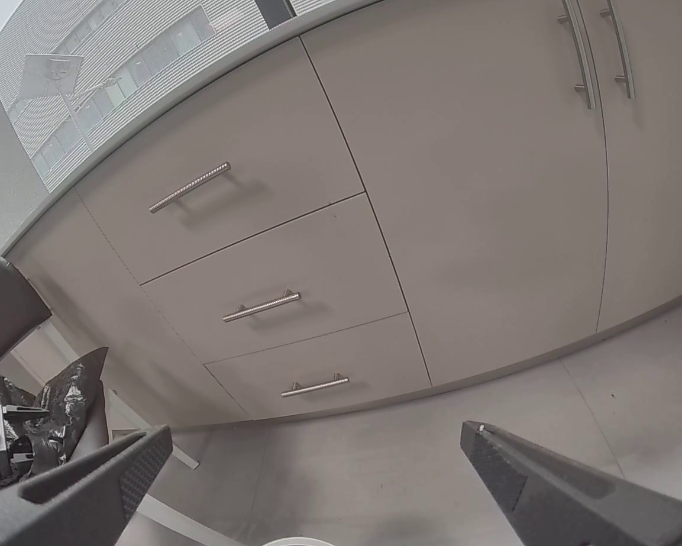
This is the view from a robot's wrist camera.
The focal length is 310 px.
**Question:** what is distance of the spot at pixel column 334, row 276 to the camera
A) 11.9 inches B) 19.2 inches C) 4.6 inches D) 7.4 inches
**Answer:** B

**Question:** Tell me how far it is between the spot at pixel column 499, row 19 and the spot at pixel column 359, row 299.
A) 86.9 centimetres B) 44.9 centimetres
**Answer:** B

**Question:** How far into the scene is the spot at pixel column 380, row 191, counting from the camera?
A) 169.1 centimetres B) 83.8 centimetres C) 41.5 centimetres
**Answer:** C

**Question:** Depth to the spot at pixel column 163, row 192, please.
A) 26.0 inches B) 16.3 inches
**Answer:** B

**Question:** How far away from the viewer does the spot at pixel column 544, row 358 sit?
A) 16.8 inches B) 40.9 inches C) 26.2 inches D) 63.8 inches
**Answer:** C

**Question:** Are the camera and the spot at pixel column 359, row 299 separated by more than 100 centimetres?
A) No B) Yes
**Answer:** A

